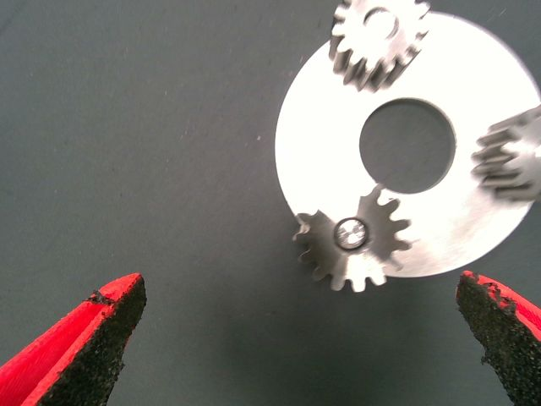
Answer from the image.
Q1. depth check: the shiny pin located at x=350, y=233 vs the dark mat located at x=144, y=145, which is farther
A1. It would be the dark mat.

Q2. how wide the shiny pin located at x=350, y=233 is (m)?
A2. My estimate is 0.016 metres.

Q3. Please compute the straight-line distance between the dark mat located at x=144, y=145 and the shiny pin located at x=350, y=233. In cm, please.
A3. They're about 13.0 centimetres apart.

